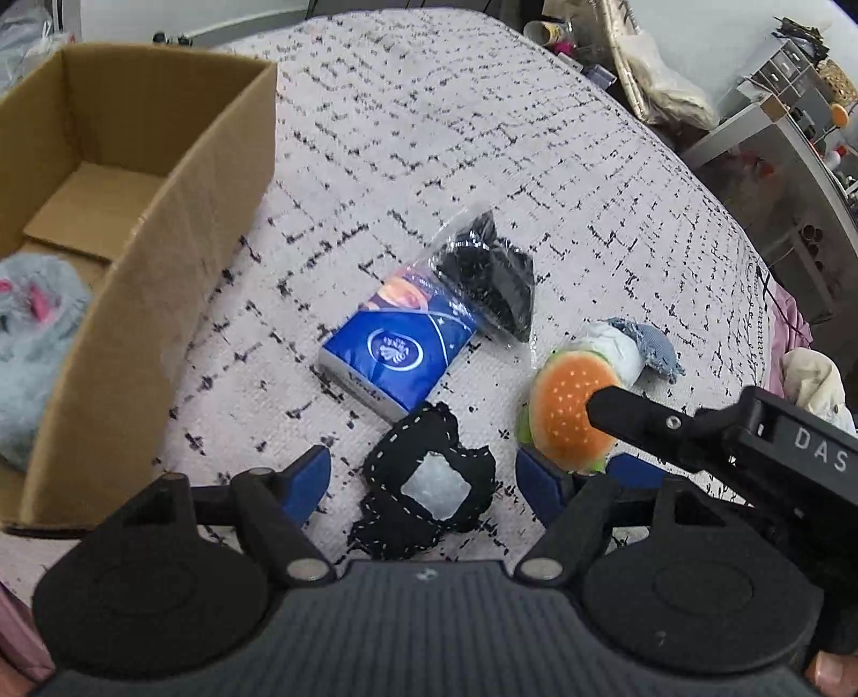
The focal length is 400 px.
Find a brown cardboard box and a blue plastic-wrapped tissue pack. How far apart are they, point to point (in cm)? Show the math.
Brown cardboard box: pixel (138, 156), depth ≈ 16.8 cm
Blue plastic-wrapped tissue pack: pixel (391, 351), depth ≈ 17.3 cm
Difference in the image plane ≈ 19.4 cm
Depth difference = 17.3 − 16.8 = 0.5 cm
Straight-line distance = √(difference in the image plane² + depth difference²) = √(19.4² + 0.5²) = 19.4 cm
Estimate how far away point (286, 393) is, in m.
0.173
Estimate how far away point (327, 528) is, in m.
0.151
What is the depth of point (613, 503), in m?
0.082
